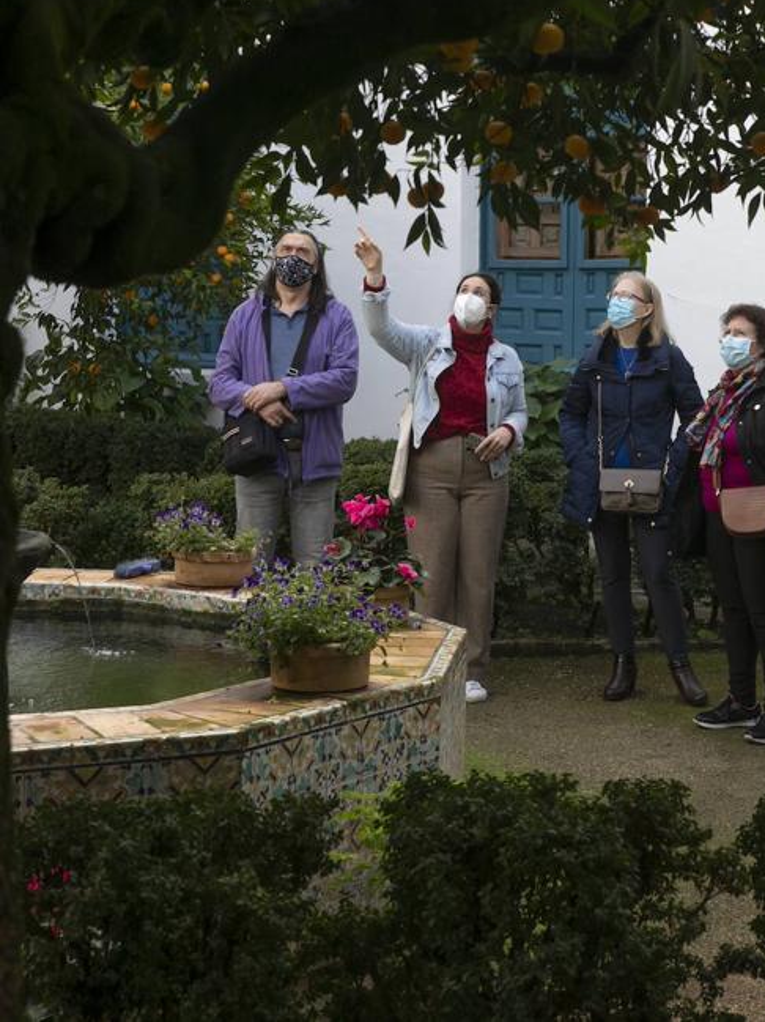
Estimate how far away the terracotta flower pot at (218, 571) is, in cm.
772.7
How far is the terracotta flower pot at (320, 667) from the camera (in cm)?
557.0
